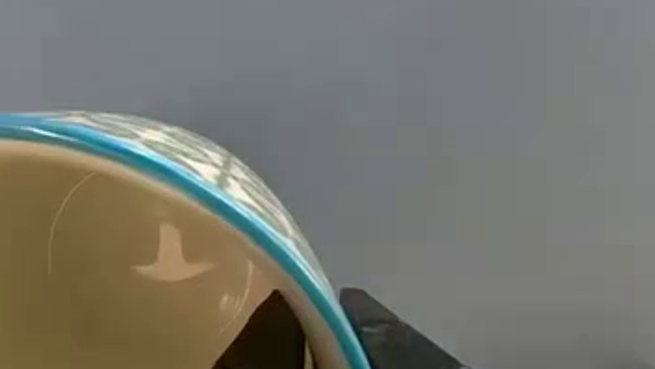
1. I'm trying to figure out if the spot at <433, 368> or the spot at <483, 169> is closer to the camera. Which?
The spot at <433, 368>.
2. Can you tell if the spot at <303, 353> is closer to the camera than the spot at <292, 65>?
Yes.
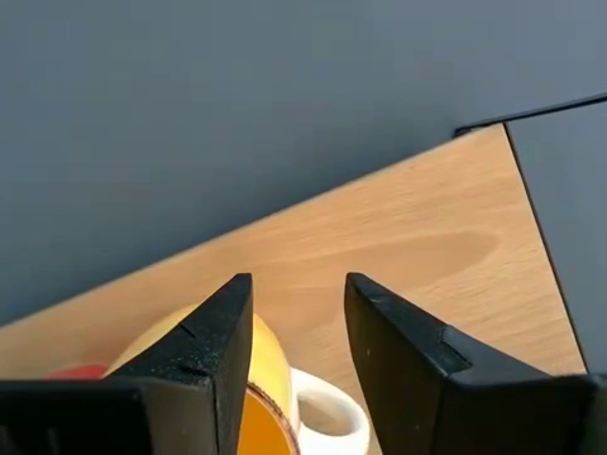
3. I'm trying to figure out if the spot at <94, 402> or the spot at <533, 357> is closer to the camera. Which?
The spot at <94, 402>.
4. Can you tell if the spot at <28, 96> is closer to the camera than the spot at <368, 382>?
No.
